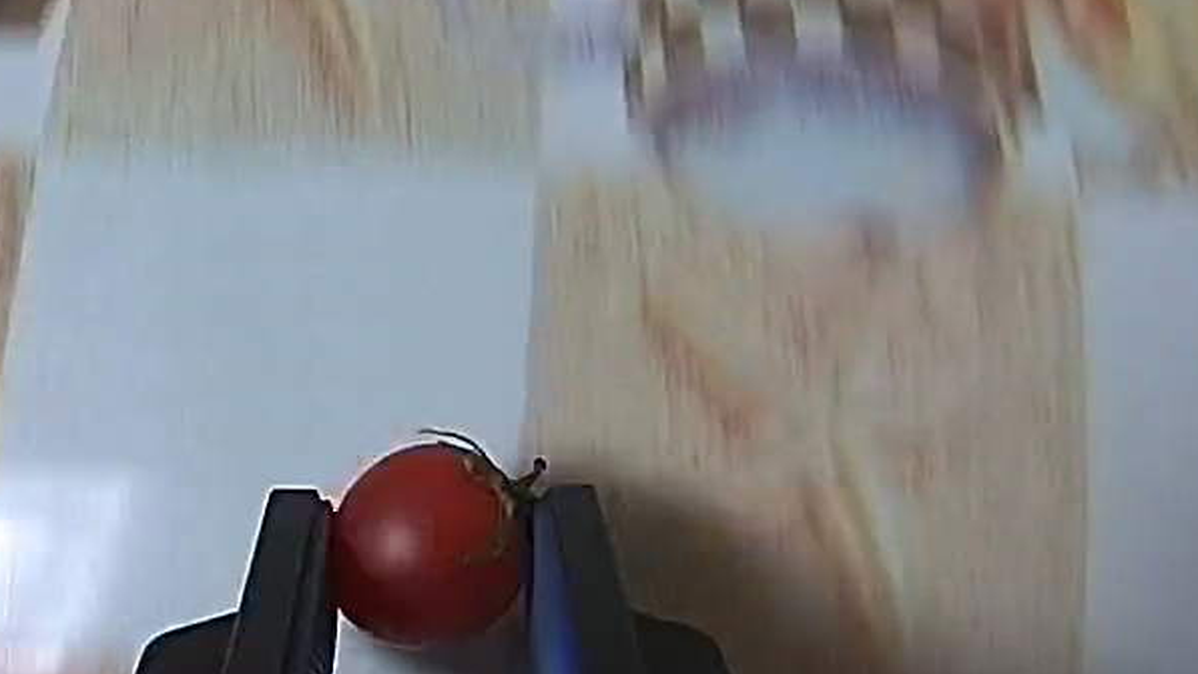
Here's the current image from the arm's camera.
Question: the red tomato @ (426, 538), width
Answer: 1.8 cm

Question: What's the range from the camera to the red tomato @ (426, 538)?
A) 18.2 cm B) 11.1 cm
Answer: B

